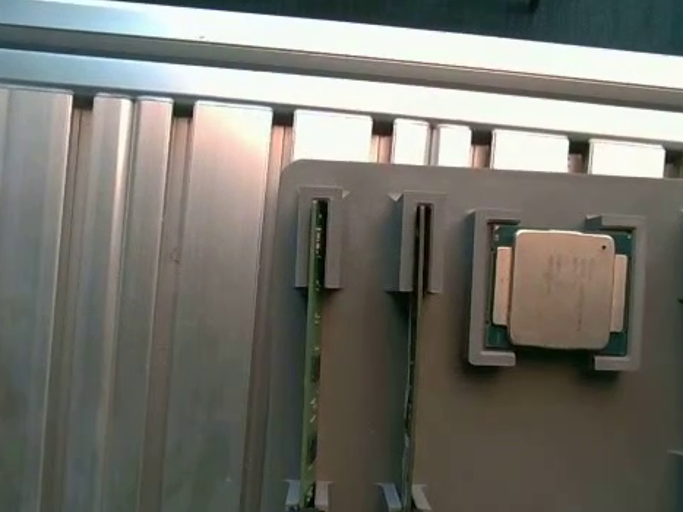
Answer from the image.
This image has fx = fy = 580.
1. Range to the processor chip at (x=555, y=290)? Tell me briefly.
21.1 cm, roughly.
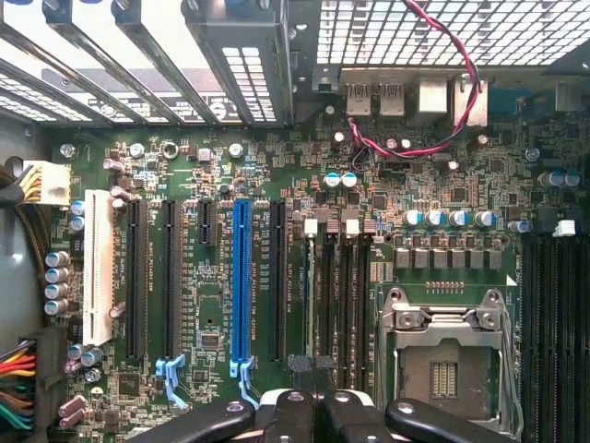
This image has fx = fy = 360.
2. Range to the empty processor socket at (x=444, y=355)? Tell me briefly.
20.6 cm, roughly.
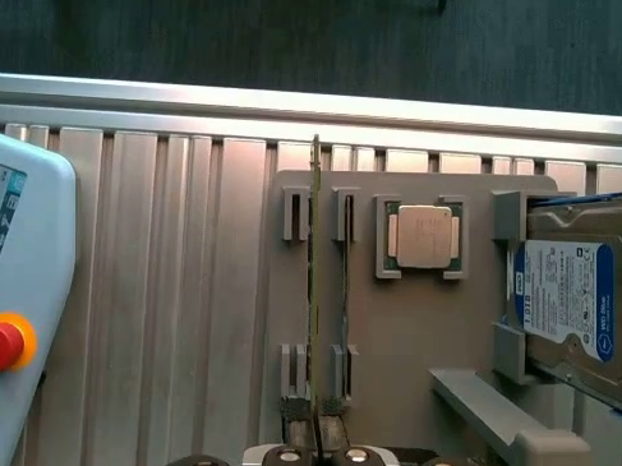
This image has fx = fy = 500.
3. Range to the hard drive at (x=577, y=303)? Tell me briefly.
27.9 cm, roughly.
